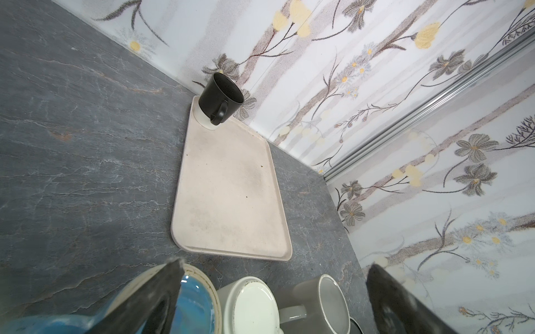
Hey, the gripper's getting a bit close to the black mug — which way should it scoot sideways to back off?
right
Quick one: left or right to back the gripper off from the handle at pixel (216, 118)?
right
